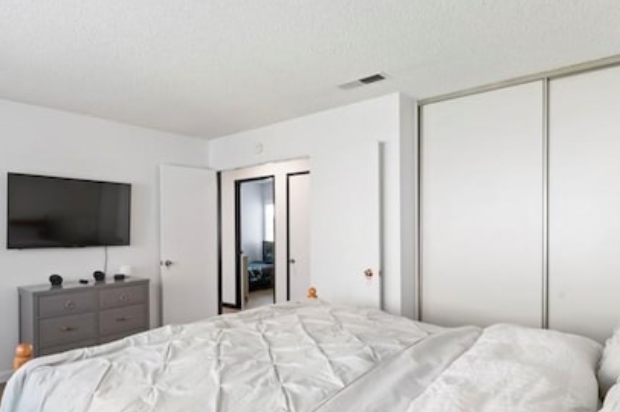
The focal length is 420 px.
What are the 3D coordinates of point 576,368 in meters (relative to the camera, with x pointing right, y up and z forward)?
(0.96, -0.60, 1.63)

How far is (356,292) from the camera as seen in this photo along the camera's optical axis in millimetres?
3682

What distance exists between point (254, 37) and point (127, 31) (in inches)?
27.3

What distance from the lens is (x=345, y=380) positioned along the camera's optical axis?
4.90ft

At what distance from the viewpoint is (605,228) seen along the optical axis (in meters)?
3.00

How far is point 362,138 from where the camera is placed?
377cm

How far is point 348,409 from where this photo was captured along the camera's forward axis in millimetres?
1294

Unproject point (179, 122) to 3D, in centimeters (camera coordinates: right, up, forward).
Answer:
(-134, 84, 419)

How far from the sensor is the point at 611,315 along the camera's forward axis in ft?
9.69

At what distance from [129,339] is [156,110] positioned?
8.09 feet

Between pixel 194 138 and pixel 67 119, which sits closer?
pixel 67 119

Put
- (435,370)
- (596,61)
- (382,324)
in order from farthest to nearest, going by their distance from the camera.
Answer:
(596,61) > (382,324) > (435,370)

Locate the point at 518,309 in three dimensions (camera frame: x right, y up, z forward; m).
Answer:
(1.51, -0.77, 3.27)

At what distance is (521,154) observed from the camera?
3.31m

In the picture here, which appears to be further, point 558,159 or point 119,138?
point 119,138

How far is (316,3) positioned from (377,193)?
1740 millimetres

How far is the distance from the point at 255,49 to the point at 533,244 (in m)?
2.37

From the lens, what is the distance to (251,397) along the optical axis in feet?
4.35

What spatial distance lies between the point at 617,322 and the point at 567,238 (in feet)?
1.96

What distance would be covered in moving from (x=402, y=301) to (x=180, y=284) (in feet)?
7.79

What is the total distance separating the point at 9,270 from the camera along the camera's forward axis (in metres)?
3.21

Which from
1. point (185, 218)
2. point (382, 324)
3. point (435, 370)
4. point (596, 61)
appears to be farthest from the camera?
point (185, 218)

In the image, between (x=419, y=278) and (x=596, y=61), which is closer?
(x=596, y=61)
